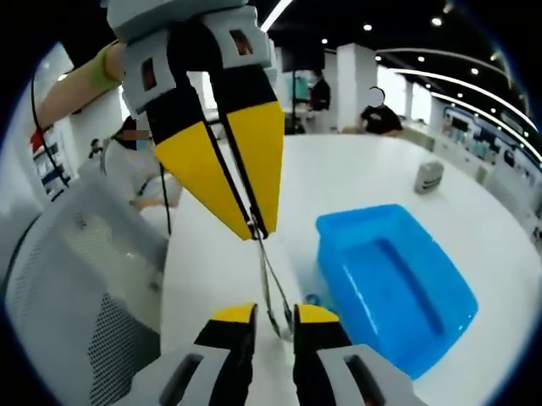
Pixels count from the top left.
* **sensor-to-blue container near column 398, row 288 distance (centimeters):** 15.2
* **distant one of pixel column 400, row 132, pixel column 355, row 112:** pixel column 355, row 112
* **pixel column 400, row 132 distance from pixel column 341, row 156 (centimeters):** 143.6
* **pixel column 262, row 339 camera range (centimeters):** 13.0
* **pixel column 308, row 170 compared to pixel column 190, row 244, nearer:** pixel column 190, row 244
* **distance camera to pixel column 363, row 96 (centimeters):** 266.9
